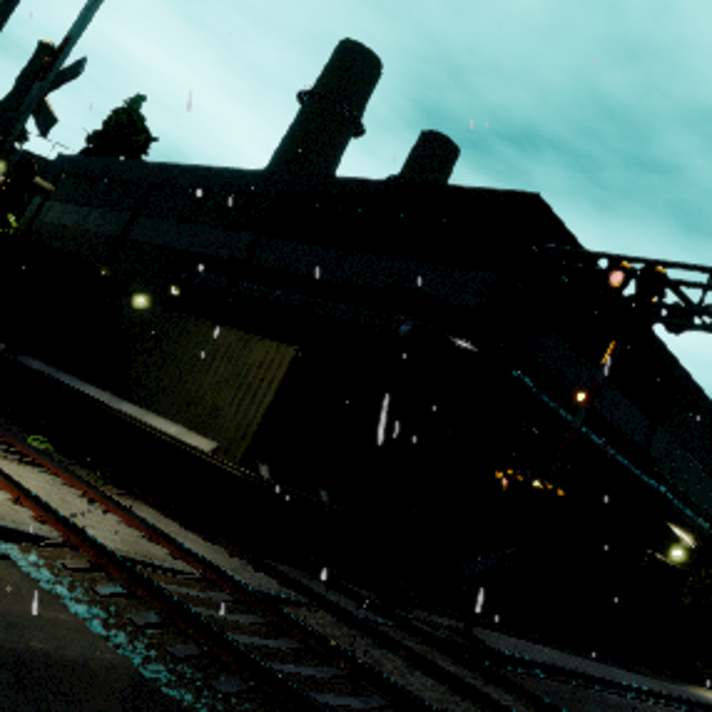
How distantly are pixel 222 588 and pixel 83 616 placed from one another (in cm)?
368

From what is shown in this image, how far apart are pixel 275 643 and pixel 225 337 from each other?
9764 millimetres

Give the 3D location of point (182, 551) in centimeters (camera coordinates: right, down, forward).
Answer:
(-248, 304, 1286)

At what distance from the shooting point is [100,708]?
21.5 feet

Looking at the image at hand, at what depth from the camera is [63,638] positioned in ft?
25.9

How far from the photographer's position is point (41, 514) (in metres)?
11.7

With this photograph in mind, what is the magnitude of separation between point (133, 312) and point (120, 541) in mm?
10579

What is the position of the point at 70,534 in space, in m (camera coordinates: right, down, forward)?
(-3.44, 2.31, 11.01)

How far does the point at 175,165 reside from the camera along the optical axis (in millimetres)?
34983

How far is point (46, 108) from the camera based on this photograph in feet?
32.7

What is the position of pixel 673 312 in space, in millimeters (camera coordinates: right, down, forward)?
(6878, -931, 16213)

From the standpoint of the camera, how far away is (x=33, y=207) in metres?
42.9

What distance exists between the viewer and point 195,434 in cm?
1780

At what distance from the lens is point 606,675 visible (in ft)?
70.9

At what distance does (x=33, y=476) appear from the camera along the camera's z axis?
15147mm
